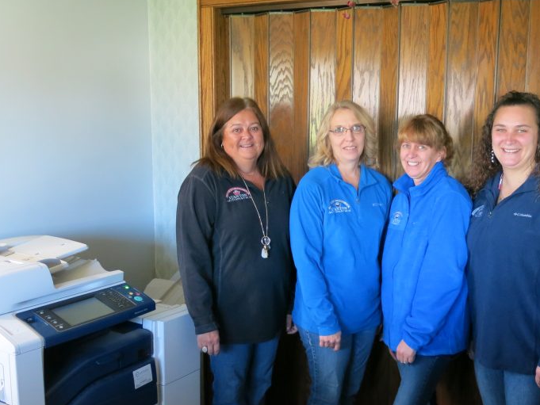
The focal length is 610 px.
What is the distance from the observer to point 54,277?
2.02m

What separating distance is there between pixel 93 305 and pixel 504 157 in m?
1.33

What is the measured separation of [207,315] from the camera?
2.05 metres

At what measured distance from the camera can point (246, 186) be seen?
6.95ft

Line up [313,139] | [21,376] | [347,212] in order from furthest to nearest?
1. [313,139]
2. [347,212]
3. [21,376]

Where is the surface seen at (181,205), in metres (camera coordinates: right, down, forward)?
(-0.29, 0.01, 2.06)

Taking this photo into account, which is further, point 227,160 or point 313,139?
point 313,139

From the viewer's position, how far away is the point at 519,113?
171 cm

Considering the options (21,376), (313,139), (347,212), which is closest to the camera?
(21,376)

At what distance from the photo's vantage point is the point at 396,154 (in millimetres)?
2355

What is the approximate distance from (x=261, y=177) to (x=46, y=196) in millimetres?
856

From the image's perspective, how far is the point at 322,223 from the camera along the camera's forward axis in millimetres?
1997

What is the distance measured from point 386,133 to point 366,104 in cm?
14

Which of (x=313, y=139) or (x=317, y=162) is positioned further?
(x=313, y=139)

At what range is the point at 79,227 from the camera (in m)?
2.56

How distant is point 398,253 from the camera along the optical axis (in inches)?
75.3

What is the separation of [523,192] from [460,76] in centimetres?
68

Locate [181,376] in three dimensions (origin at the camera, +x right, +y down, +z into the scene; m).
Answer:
(-0.31, 0.61, 2.17)

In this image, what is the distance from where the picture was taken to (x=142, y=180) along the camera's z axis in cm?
283

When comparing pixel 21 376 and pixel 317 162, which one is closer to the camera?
pixel 21 376

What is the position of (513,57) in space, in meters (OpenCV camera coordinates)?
(0.86, -0.51, 2.11)

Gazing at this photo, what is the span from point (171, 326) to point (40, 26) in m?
1.21

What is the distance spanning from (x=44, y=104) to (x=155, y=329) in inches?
38.1
